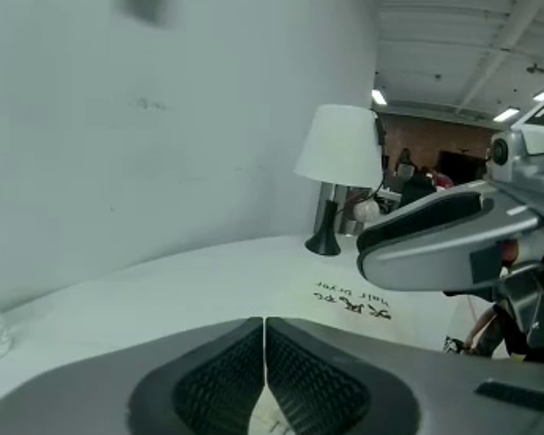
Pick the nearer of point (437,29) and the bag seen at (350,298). bag seen at (350,298)
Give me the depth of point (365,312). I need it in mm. 289
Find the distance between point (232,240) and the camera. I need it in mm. 696
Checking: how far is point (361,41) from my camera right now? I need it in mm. 1279
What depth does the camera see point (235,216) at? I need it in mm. 678
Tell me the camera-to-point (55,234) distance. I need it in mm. 293
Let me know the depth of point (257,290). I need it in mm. 430
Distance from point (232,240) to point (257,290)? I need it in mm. 289
